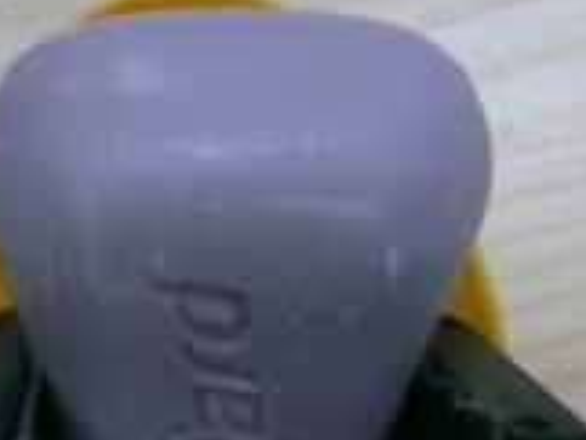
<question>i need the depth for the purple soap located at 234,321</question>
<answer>0.070 m.</answer>
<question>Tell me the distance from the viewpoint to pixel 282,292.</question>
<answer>0.070 m.</answer>
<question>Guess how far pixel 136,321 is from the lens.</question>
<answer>0.069 m.</answer>
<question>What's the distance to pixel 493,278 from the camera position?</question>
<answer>0.163 m.</answer>
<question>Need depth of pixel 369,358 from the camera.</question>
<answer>0.076 m.</answer>
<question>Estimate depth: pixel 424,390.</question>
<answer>0.085 m.</answer>
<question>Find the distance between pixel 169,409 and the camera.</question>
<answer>0.073 m.</answer>
